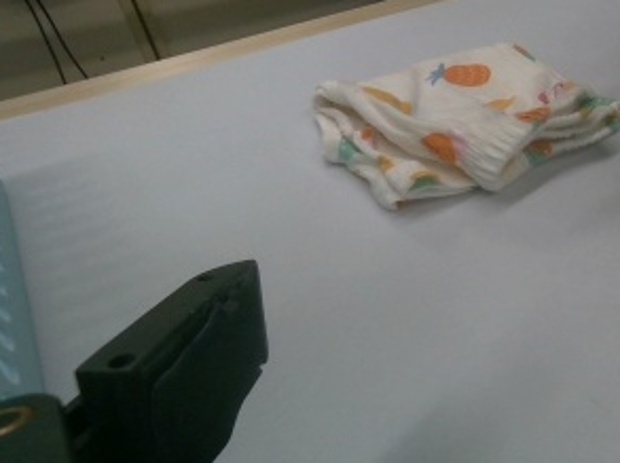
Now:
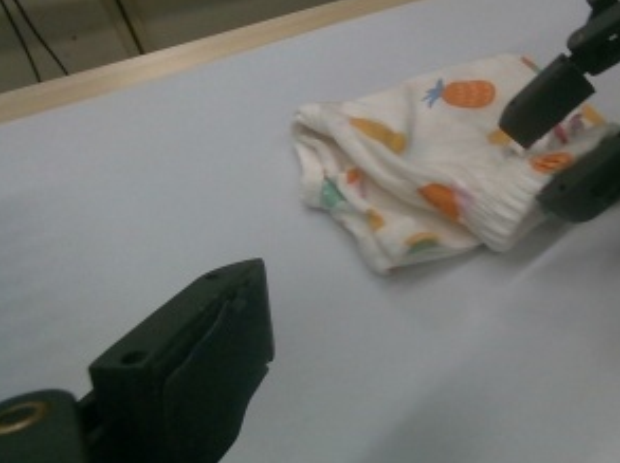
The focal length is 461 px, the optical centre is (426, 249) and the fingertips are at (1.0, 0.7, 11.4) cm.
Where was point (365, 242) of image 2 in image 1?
[376, 182]
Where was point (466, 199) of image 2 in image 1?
[462, 144]
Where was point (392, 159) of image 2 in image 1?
[399, 116]
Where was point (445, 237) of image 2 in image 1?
[444, 177]
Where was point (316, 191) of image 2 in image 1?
[335, 147]
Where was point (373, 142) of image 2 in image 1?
[383, 104]
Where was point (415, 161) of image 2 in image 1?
[419, 118]
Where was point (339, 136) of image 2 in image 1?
[355, 101]
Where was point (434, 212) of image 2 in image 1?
[436, 160]
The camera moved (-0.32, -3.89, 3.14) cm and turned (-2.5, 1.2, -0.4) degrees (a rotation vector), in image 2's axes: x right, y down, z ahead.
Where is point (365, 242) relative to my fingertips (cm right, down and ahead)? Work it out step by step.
Same point in image 1: (376, 182)
Lens distortion: small
With the camera's turn undone = (376, 182) rotated by (2.5, -1.2, 0.4) degrees = (366, 161)
Shift in y = 161 − 242 = -81 px
Pixels from centre = 161 − 249 = -88 px
Depth = (focal length × move down − pixels from centre × move ahead) / shift = (461 × (-3.89) − (-88) × 3.14) / (-81) = (-1793.29 − (-276.32)) / (-81) = -1516.97 / (-81) = 18.7 cm
Right of the camera = (x − centre x) × depth / focal length = (365 − 426) × 18.7 / 461 = -2.5 cm
Down from the camera = (y − centre y) × depth / focal length = (242 − 249) × 18.7 / 461 = -0.3 cm
From the fingertips = (right, down, depth) − fingertips = (-2.5, -0.3, 18.7) − (1.0, 0.7, 11.4) = (-3.5, -1.0, 7.3) cm
Between the fingers? no
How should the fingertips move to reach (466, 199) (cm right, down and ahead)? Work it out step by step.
Same point in image 1: (462, 144)
Lens distortion: small
With the camera's turn undone = (462, 144) rotated by (2.5, -1.2, 0.4) degrees = (453, 123)
Shift in y = 123 − 199 = -76 px
Pixels from centre = 123 − 249 = -126 px
Depth = (focal length × move down − pixels from centre × move ahead) / shift = (461 × (-3.89) − (-126) × 3.14) / (-76) = (-1793.29 − (-395.64)) / (-76) = -1397.65 / (-76) = 18.4 cm
Right of the camera = (x − centre x) × depth / focal length = (466 − 426) × 18.4 / 461 = 1.6 cm
Down from the camera = (y − centre y) × depth / focal length = (199 − 249) × 18.4 / 461 = -2.0 cm
From the fingertips = (right, down, depth) − fingertips = (1.6, -2.0, 18.4) − (1.0, 0.7, 11.4) = (0.6, -2.7, 7.0) cm
Between the fingers? no
